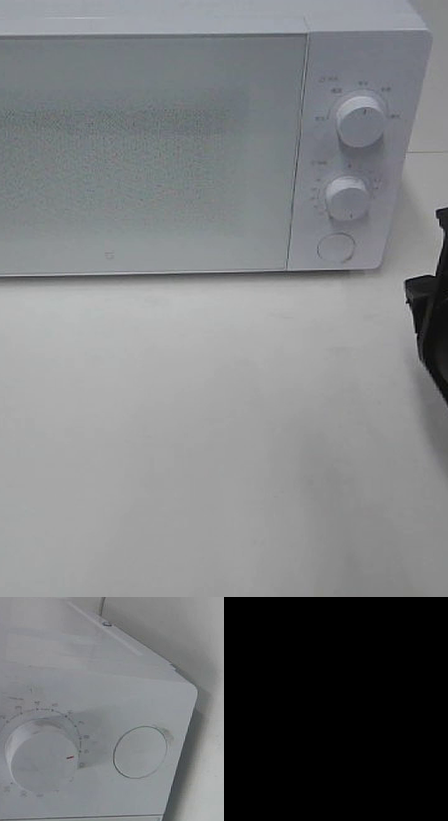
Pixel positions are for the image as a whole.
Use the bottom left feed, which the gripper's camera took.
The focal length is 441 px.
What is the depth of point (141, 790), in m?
0.283
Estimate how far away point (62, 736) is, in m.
0.229
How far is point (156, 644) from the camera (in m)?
0.357
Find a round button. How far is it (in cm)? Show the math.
Pixel: (140, 752)
Edge pixels: (119, 772), (160, 732)
Span in pixels = √((160 - 119)² + (772 - 732)²) = 57 px
Physical span ≈ 3.5 cm
Depth = focal length × physical span / span in pixels = 441 × 3.5 / 57 = 27.1 cm
